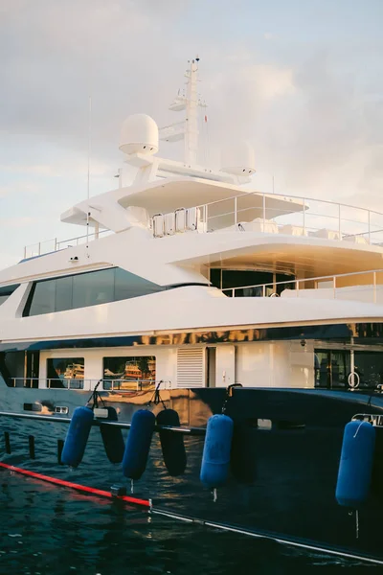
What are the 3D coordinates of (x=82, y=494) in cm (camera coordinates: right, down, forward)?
(-224, 425, 1398)

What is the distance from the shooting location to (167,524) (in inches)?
455

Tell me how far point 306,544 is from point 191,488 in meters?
2.28

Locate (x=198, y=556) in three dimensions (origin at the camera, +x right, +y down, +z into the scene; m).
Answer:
(0.11, 4.01, 10.13)

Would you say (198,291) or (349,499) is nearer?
(349,499)

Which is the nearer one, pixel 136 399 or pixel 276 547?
pixel 276 547

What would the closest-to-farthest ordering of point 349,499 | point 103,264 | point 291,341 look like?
point 349,499 < point 291,341 < point 103,264

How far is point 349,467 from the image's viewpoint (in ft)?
29.7

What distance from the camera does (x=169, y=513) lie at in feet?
39.1

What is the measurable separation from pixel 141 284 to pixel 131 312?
2.04 ft

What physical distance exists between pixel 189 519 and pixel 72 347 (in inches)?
205

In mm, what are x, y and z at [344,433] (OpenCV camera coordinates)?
(2101, 2009, 9336)

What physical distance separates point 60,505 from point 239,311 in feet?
17.5

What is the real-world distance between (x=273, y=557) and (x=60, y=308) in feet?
27.7

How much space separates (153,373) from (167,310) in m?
1.53

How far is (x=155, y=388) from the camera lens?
13539 mm

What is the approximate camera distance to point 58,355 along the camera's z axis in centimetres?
1639

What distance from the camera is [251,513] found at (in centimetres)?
1061

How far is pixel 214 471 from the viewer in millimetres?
10359

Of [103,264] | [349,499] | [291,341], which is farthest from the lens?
[103,264]

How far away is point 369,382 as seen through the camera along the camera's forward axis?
39.7 ft

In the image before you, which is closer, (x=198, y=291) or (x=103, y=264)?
(x=198, y=291)

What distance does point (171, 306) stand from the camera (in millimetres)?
12930
